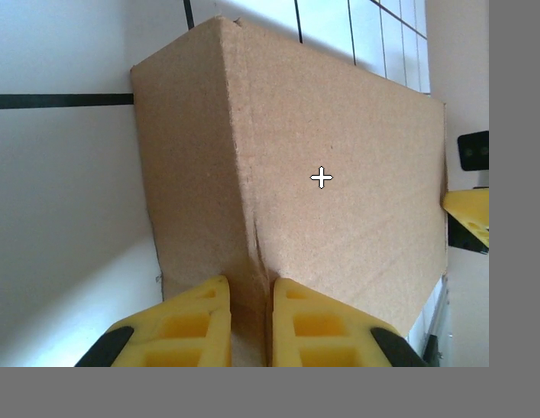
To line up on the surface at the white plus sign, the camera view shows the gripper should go up.
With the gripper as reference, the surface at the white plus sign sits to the right.
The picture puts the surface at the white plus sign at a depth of 11.8 centimetres.
